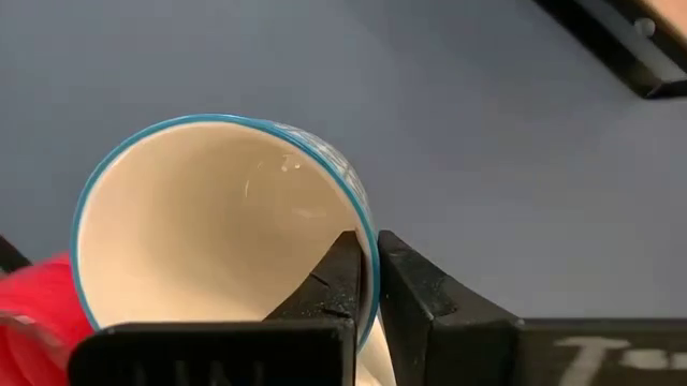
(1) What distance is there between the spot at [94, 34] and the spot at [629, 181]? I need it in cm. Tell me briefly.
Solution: The real-world distance between the spot at [94, 34] and the spot at [629, 181] is approximately 32.0 cm.
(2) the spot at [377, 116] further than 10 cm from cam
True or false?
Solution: True.
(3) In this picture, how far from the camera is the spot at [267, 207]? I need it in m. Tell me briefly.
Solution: From the lens, the spot at [267, 207] is about 0.139 m away.
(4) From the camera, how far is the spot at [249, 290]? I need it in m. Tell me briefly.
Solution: Measured from the camera, the spot at [249, 290] is 0.132 m away.
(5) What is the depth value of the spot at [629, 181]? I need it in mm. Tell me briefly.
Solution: The z-distance from the camera to the spot at [629, 181] is 171 mm.
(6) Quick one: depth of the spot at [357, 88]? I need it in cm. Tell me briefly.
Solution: Relative to the camera, the spot at [357, 88] sits at a depth of 19.2 cm.
